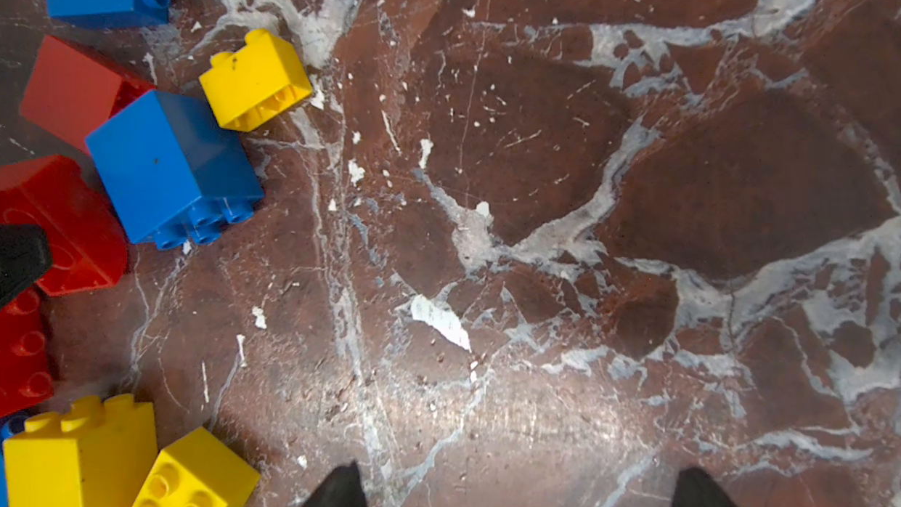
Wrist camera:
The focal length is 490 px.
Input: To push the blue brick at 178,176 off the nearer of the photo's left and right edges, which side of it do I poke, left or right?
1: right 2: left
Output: 1: right
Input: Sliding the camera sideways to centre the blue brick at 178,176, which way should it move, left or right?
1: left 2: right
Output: 1: left
